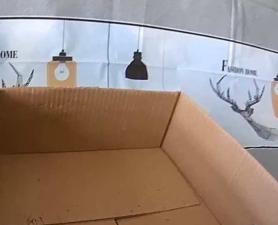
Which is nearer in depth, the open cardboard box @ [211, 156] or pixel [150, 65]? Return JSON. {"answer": "open cardboard box @ [211, 156]"}
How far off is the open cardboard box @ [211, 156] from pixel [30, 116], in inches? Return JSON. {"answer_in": 9.9}
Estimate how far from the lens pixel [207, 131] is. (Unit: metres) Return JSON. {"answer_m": 0.426}
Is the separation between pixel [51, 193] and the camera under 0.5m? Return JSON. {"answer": true}
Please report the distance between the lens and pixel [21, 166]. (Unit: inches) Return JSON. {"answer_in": 15.7}
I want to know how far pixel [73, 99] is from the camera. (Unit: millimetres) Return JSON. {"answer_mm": 407}
